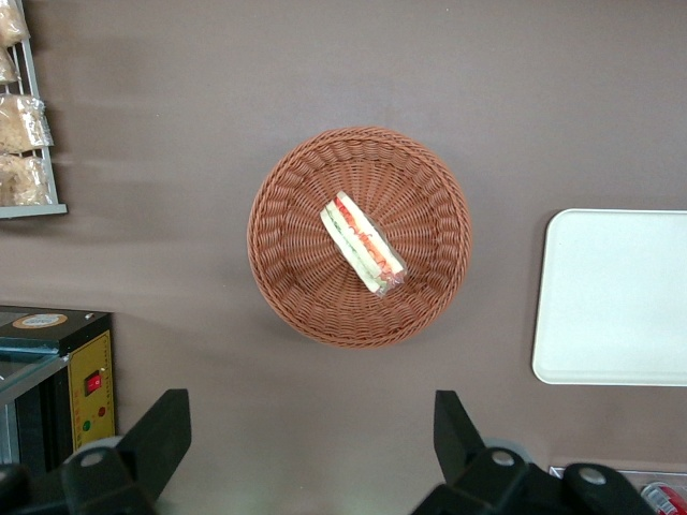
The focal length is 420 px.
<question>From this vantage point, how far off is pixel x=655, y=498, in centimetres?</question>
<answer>65.4 centimetres</answer>
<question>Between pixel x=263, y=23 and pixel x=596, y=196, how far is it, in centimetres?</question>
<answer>51.7 centimetres</answer>
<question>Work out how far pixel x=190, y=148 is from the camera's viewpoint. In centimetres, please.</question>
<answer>58.0 centimetres</answer>
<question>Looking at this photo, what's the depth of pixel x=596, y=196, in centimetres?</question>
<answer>58.6 centimetres</answer>
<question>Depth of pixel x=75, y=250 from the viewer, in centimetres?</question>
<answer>60.8 centimetres</answer>
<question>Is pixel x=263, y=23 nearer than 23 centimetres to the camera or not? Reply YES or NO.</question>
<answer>NO</answer>
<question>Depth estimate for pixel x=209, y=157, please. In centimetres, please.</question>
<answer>58.1 centimetres</answer>
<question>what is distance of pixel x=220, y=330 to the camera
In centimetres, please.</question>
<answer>62.8 centimetres</answer>
